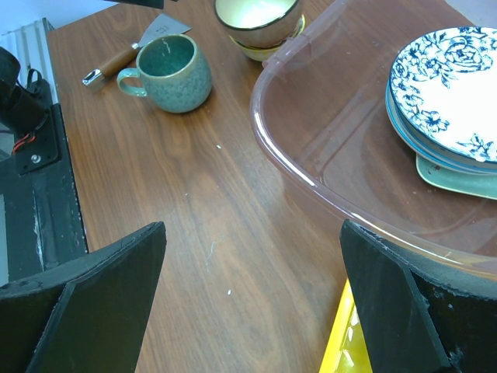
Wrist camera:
The translation of the blue floral plate at 444,73 that puts it where the plastic bin at 323,128 is, in camera coordinates, is 14.1 centimetres left, 5.7 centimetres down and 7.1 centimetres forward.
The teal mug at 176,75, as compared with the plastic bin at 323,128, is found further to the left in the image.
